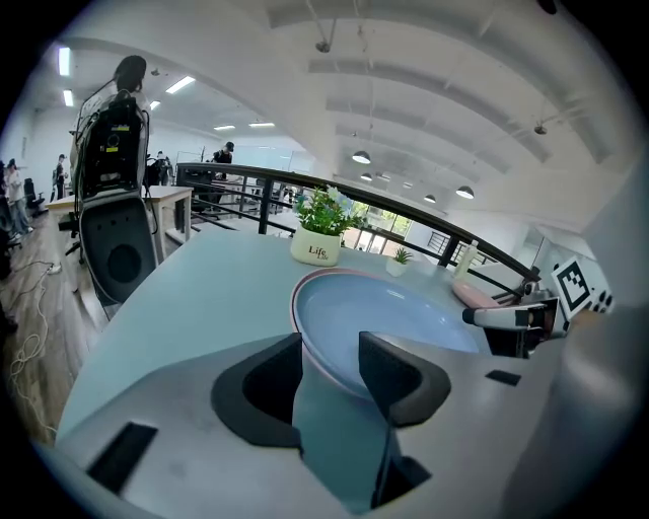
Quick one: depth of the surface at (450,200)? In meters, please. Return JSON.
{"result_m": 5.438}
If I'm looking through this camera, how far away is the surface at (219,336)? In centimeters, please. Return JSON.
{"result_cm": 13.7}
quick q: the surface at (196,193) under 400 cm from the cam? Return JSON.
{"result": true}
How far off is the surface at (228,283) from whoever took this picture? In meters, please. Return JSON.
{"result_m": 0.217}
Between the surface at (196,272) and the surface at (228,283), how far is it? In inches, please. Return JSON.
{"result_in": 2.6}
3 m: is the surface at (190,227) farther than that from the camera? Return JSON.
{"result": false}
